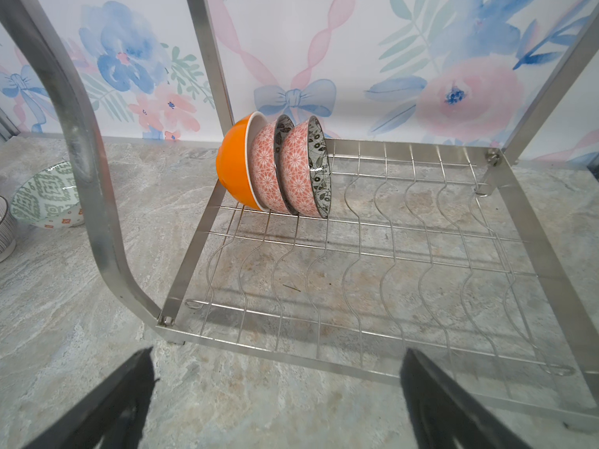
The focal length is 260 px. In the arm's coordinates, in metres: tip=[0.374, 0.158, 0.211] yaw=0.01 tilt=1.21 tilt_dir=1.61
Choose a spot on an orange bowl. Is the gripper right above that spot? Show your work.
Orange bowl: pixel (232, 162)
Going straight down, the gripper lands at: (291, 429)
Offset right in the image ≈ -0.053 m
Offset up in the image ≈ 0.217 m
Image right, in the arm's axes = (cos(yaw), sin(yaw)) = (cos(0.01), sin(0.01)) = (1.000, 0.010)
Image up, in the arm's axes = (-sin(yaw), cos(yaw)) = (-0.010, 1.000)
Move = offset right × image right + offset up × image up = -0.053 × (1.000, 0.010) + 0.217 × (-0.010, 1.000) = (-0.055, 0.216) m
Target = tip + move = (0.374, 0.158) + (-0.055, 0.216) = (0.319, 0.374) m
Length of the move = √((-0.055)² + 0.216²) = 0.223 m
Lined up (within 0.02 m)? 0.223 ≥ 0.02, so no
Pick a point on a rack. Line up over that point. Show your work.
Rack: pixel (428, 267)
Going straight down, the gripper lands at: (291, 429)
Offset right in the image ≈ 0.178 m
Offset up in the image ≈ 0.147 m
Image right, in the arm's axes = (cos(yaw), sin(yaw)) = (cos(0.01), sin(0.01)) = (1.000, 0.010)
Image up, in the arm's axes = (-sin(yaw), cos(yaw)) = (-0.010, 1.000)
Move = offset right × image right + offset up × image up = 0.178 × (1.000, 0.010) + 0.147 × (-0.010, 1.000) = (0.177, 0.149) m
Target = tip + move = (0.374, 0.158) + (0.177, 0.149) = (0.551, 0.307) m
Length of the move = √(0.177² + 0.149²) = 0.231 m
Lined up before the move (within 0.02 m)? 0.231 ≥ 0.02, so no
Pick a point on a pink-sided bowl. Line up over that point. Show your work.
Pink-sided bowl: pixel (268, 141)
Going straight down, the gripper lands at: (291, 429)
Offset right in the image ≈ -0.010 m
Offset up in the image ≈ 0.223 m
Image right, in the arm's axes = (cos(yaw), sin(yaw)) = (cos(0.01), sin(0.01)) = (1.000, 0.010)
Image up, in the arm's axes = (-sin(yaw), cos(yaw)) = (-0.010, 1.000)
Move = offset right × image right + offset up × image up = -0.010 × (1.000, 0.010) + 0.223 × (-0.010, 1.000) = (-0.012, 0.223) m
Target = tip + move = (0.374, 0.158) + (-0.012, 0.223) = (0.362, 0.381) m
Length of the move = √((-0.012)² + 0.223²) = 0.223 m
Lined up before the move (within 0.02 m)? 0.223 ≥ 0.02, so no
